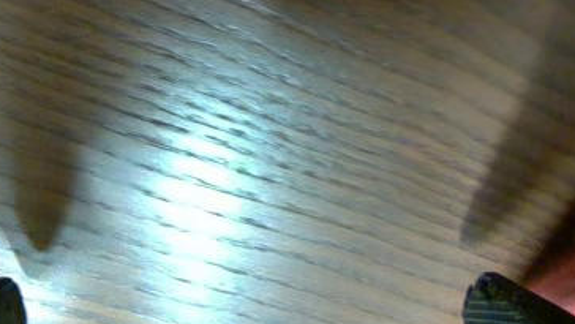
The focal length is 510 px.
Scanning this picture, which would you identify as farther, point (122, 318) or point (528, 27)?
point (122, 318)

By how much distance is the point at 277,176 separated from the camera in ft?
0.296

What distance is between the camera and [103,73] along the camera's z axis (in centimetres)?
7.4

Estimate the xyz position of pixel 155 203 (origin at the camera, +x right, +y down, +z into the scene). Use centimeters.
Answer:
(-2.4, 0.7, 9.1)

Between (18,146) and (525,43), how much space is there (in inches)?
3.19

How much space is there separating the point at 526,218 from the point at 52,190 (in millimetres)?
89

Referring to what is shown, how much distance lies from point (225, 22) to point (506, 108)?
0.158ft

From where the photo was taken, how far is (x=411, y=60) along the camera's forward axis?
0.079 metres

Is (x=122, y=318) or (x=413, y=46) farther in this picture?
(x=122, y=318)

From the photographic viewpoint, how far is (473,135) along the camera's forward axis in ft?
0.292

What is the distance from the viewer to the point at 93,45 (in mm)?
71

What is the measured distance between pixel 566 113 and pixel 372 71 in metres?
0.035

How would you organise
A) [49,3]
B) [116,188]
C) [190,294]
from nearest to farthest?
[49,3], [116,188], [190,294]

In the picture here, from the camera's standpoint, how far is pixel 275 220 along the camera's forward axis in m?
0.097

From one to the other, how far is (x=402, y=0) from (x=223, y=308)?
7.4 cm

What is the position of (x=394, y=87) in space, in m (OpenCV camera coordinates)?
(0.016, -0.012, 0.081)

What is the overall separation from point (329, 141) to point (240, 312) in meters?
0.048

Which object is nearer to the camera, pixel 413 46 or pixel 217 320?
pixel 413 46

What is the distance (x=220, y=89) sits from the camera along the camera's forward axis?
78mm

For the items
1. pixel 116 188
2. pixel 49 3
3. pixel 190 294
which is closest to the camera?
pixel 49 3

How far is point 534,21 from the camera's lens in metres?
0.077

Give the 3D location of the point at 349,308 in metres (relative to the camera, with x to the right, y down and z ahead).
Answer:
(0.013, 0.032, 0.117)

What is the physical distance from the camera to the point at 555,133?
0.091m
